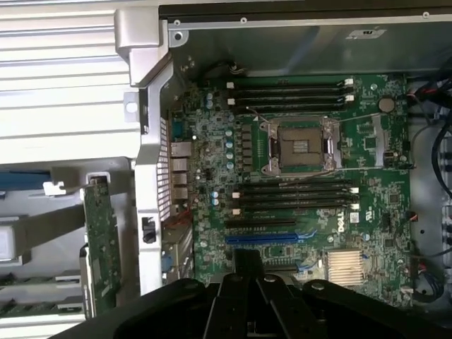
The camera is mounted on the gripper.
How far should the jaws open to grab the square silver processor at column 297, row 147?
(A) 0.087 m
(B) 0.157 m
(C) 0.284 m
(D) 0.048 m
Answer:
(A)
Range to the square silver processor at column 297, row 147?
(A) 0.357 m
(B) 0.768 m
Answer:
(A)
